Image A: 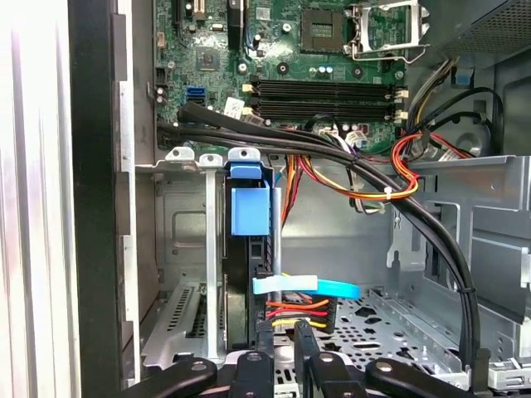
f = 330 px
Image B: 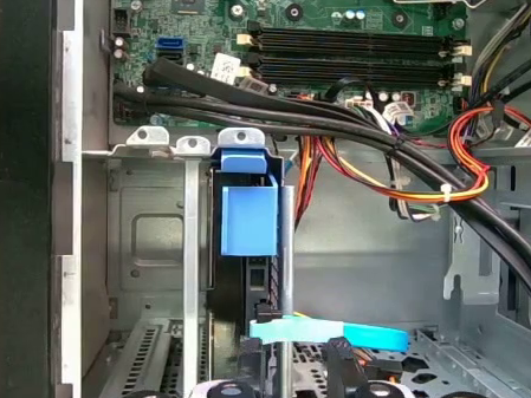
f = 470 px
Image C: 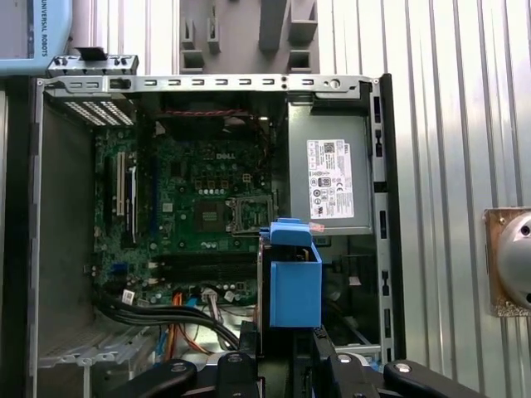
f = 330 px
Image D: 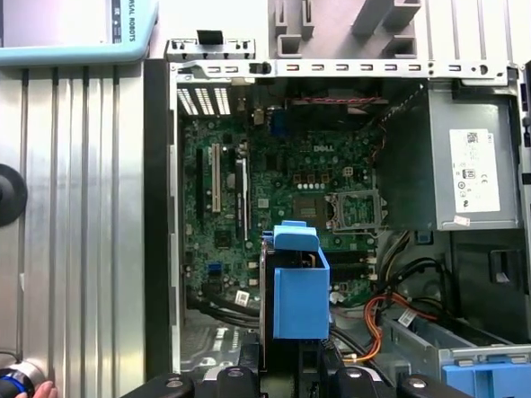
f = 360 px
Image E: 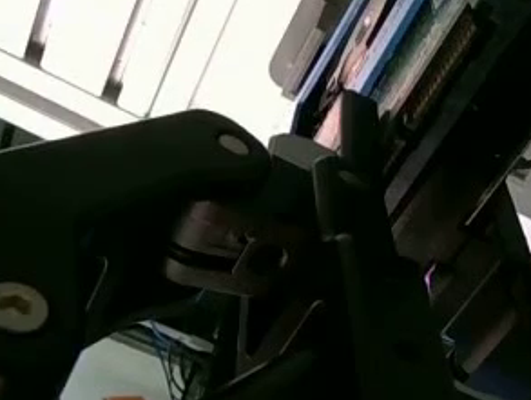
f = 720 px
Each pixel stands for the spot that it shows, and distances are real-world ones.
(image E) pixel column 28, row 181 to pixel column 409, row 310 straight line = 0.049 metres.
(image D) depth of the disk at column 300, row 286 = 0.126 metres.
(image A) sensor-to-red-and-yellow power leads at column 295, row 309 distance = 0.200 metres.
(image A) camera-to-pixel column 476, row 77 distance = 0.347 metres.
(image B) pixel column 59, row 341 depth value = 0.161 metres.
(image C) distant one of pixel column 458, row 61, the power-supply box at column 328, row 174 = Pixel column 458, row 61.
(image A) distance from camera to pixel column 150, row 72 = 0.294 metres.
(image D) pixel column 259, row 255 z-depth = 0.444 metres.
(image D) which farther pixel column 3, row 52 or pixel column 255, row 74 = Pixel column 3, row 52.
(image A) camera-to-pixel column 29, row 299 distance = 0.323 metres.
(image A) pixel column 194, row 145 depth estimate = 0.314 metres.
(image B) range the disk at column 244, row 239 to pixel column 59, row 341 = 0.072 metres.
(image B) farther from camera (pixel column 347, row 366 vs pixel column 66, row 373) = Pixel column 66, row 373.
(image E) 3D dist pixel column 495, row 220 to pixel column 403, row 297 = 0.051 metres.
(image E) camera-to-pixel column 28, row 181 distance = 0.090 metres.
